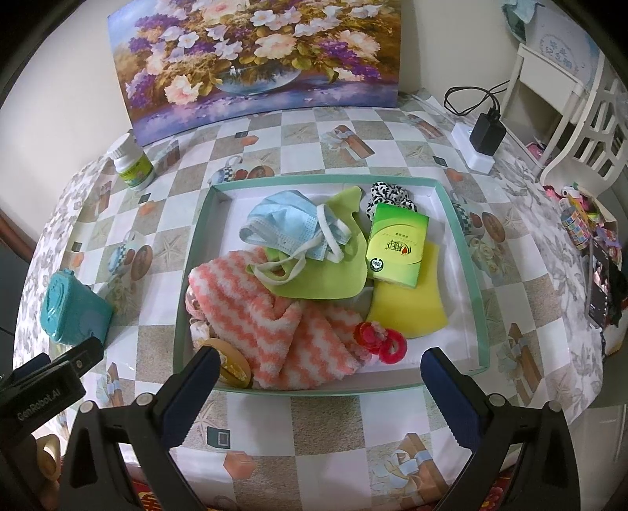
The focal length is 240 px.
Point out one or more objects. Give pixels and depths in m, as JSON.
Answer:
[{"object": "blue face mask", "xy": [287, 228], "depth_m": 0.215}, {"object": "green cloth", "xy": [326, 275], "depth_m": 0.197}, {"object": "black-and-white scrunchie", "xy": [387, 195], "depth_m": 0.260}, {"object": "round yellow tin", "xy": [232, 364], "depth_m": 0.177}, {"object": "yellow sponge", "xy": [412, 311], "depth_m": 0.198}, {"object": "green tissue pack", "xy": [397, 248], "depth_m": 0.187}]

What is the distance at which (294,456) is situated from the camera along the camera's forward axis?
170mm

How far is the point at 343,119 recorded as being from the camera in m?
0.372

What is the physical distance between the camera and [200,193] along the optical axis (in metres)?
0.310

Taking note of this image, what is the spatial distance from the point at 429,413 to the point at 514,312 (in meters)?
0.170

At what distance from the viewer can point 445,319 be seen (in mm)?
196

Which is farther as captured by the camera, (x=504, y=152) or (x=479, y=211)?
(x=504, y=152)

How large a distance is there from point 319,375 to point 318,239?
0.114 meters

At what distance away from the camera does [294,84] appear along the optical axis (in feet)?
1.182

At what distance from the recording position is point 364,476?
0.158m

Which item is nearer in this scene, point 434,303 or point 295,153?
point 434,303

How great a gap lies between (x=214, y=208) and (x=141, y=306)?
0.158 metres

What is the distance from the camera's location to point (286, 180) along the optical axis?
0.900 feet

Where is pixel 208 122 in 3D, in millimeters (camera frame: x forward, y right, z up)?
(399, -233, 329)

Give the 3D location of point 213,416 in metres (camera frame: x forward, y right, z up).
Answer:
(0.187, -0.100, -0.132)

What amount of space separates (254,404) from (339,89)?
532 millimetres

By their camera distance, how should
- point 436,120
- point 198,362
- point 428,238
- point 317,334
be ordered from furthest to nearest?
point 436,120 > point 428,238 > point 317,334 > point 198,362

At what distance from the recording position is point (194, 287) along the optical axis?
202 millimetres
